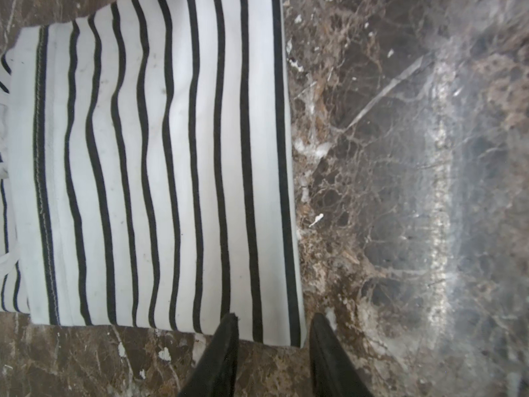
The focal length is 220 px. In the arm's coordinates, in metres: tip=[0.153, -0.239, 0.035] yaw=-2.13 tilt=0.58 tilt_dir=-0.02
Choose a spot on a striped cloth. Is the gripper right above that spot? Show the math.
Striped cloth: at (149, 148)
Where the gripper would land: (290, 296)
Offset right in the picture ≈ -0.090 m
Offset up in the picture ≈ 0.082 m
Picture right, in the arm's axes = (cos(yaw), sin(yaw)) = (cos(-2.13), sin(-2.13)) = (-0.531, -0.848)
Picture up, in the arm's axes = (-sin(yaw), cos(yaw)) = (0.848, -0.531)
Move = offset right × picture right + offset up × picture up = -0.090 × (-0.531, -0.848) + 0.082 × (0.848, -0.531) = (0.117, 0.033) m
Target = tip + move = (0.153, -0.239) + (0.117, 0.033) = (0.270, -0.206) m
Distance to move = √(0.117² + 0.033²) = 0.122 m
Lined up (within 0.02 m)? 0.122 ≥ 0.02, so no
